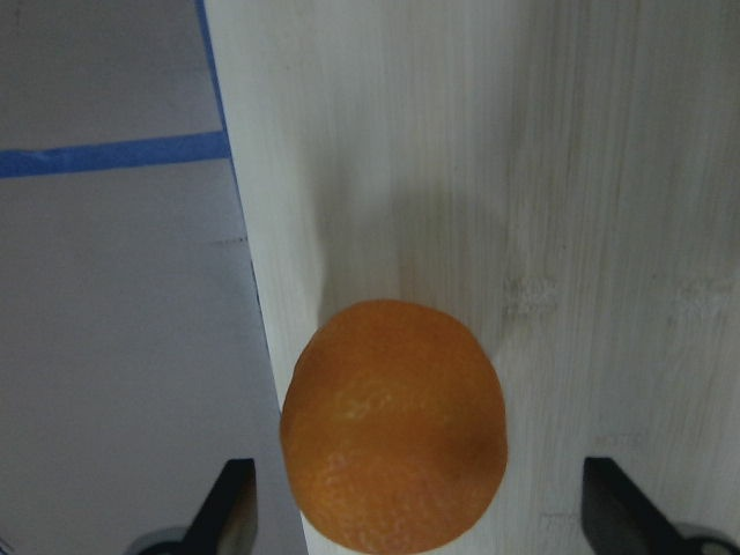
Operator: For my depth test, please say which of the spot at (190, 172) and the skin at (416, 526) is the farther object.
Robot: spot at (190, 172)
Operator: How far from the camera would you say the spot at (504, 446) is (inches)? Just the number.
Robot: 6.4
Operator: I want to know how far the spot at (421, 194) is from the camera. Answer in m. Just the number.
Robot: 0.183
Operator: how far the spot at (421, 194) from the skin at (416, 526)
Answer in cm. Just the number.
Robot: 10.4
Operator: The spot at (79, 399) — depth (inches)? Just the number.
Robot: 10.0
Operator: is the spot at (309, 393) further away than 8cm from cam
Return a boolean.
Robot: true
